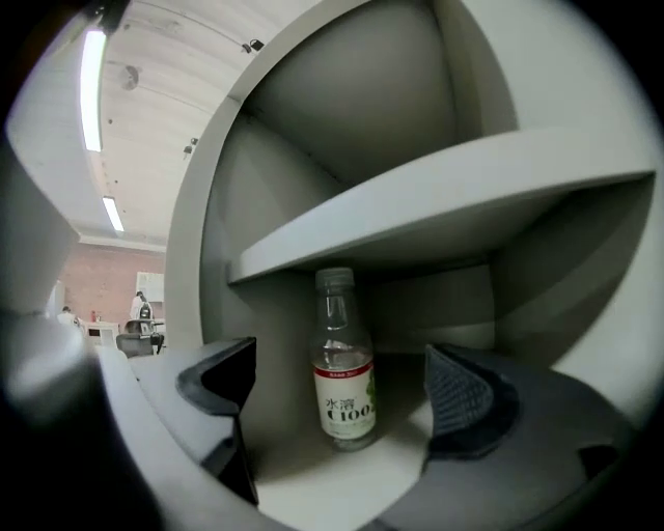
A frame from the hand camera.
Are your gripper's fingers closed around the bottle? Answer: No, they're open.
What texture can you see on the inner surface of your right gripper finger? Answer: It has a ridged, grid-like texture.
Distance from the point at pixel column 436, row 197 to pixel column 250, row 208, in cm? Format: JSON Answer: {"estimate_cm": 16.9}
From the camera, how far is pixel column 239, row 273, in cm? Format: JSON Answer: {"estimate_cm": 11.0}
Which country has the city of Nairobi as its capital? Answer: Nairobi is the capital of Kenya.
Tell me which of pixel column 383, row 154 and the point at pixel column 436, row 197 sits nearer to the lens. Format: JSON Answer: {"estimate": "point at pixel column 436, row 197"}
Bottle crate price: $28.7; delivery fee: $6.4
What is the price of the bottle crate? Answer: $28.7
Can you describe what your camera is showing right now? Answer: My open gripper is in front of a pale shelving unit with a clear labelled bottle standing in its lower compartment, and part of a room with ceiling lights is visible on the left.
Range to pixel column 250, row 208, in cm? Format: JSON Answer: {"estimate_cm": 15.2}
